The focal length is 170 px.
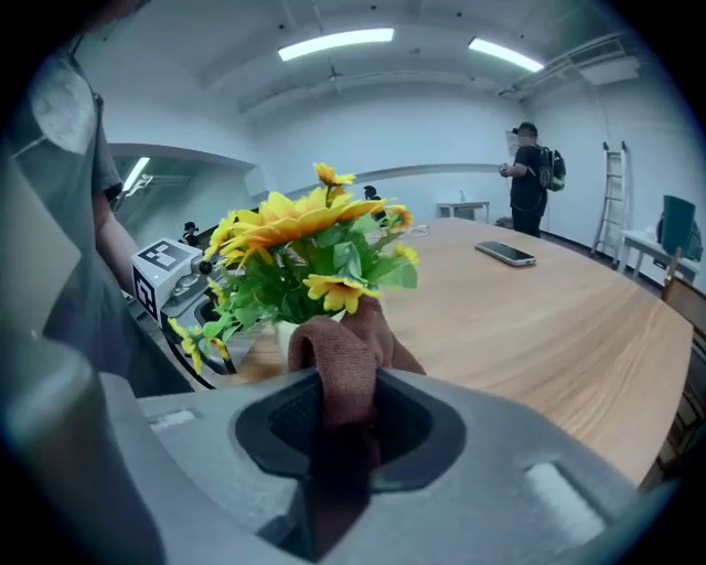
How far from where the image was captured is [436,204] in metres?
2.86

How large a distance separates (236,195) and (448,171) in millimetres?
4216

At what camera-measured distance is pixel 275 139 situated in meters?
2.33

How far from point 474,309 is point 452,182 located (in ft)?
11.67

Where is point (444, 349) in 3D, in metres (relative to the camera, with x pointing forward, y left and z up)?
(0.167, -0.099, -0.074)

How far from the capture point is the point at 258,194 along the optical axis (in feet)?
8.69

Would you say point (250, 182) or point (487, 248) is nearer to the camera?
point (487, 248)

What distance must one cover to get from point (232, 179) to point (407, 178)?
3.48 m

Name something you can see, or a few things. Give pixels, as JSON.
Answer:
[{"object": "brown cloth", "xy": [342, 363]}]

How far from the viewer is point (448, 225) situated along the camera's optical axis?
0.80 metres

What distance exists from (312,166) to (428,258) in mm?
3154

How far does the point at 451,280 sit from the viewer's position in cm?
29.6

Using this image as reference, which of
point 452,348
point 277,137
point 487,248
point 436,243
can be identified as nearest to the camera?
point 452,348

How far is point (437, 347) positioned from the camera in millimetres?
173

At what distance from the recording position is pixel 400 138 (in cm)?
230.9

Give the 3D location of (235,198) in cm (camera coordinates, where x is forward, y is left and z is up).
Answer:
(277.8, 248.6, 177.2)

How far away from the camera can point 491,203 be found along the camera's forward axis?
2707mm

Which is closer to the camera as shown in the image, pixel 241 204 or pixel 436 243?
pixel 436 243
